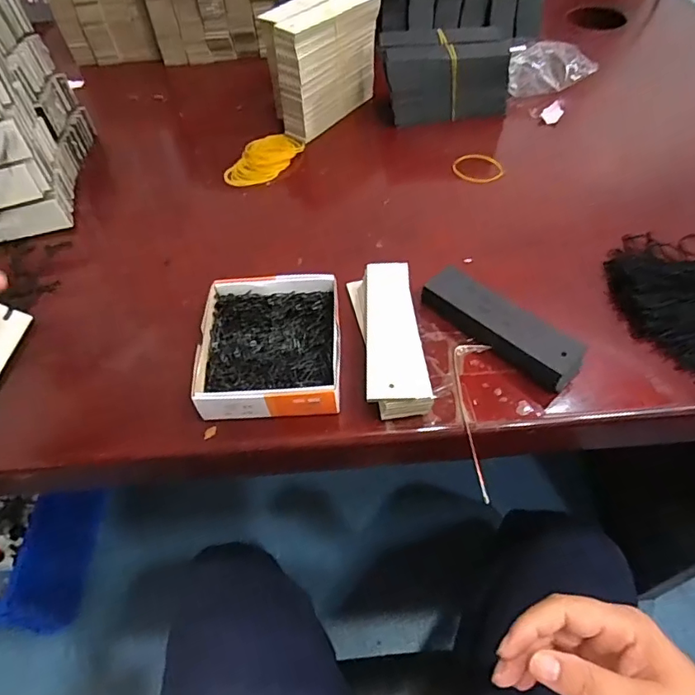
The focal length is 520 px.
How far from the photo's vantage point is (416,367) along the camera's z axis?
0.361 m

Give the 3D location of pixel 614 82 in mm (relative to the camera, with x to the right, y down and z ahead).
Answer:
(634, -628, 1232)

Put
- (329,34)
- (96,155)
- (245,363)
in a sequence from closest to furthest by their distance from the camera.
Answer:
(245,363), (329,34), (96,155)

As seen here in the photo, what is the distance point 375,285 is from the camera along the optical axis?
40.2cm

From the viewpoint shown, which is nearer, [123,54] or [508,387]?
[508,387]

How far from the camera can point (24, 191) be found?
460 mm

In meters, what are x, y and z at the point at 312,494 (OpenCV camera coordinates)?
(-0.069, 0.290, 1.028)

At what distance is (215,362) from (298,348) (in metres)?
0.061

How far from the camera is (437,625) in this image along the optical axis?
37.08 inches

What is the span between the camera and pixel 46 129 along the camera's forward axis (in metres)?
0.508

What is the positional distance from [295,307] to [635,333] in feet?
0.863

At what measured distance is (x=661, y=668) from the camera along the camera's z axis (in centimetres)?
27.3

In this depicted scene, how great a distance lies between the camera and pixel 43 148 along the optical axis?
48.7cm

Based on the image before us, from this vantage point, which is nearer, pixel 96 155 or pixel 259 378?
pixel 259 378

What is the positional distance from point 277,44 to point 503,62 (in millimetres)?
236

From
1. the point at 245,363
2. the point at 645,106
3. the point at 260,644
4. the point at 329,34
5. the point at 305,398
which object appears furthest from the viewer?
the point at 645,106

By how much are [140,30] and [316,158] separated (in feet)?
1.011

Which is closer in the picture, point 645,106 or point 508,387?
point 508,387

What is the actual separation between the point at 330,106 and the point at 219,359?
35.1 cm

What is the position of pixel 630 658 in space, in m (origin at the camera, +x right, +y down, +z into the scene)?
(0.153, 0.168, 0.281)

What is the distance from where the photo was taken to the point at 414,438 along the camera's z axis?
35.8cm

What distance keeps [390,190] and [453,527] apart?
67.0 cm

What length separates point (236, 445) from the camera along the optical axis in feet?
1.199
